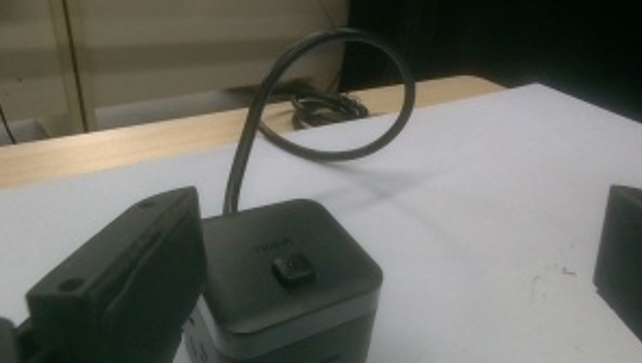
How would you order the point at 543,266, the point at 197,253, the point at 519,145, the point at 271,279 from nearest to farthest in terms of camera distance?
the point at 197,253, the point at 271,279, the point at 543,266, the point at 519,145

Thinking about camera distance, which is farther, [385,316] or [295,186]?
[295,186]

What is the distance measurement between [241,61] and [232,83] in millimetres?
80

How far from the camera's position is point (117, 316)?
6.6 cm

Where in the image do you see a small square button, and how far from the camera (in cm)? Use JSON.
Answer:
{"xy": [292, 269], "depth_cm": 15.6}

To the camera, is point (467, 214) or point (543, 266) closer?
point (543, 266)

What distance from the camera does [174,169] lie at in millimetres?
318

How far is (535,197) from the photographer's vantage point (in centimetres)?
33.4

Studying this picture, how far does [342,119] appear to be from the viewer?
1.408 feet

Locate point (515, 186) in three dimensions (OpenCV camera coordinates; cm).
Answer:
(14.7, 0.4, 34.4)

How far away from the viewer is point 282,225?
0.596 feet

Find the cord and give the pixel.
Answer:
[329,91]

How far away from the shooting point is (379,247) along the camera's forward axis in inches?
10.47

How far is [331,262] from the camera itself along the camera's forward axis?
165mm

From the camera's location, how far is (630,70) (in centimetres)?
83.7

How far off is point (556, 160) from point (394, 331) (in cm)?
26.0

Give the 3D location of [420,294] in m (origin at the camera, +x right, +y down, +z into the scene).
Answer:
(0.051, 0.058, 0.236)

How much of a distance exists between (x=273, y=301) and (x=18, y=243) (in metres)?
0.168

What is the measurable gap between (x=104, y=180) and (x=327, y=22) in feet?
5.187
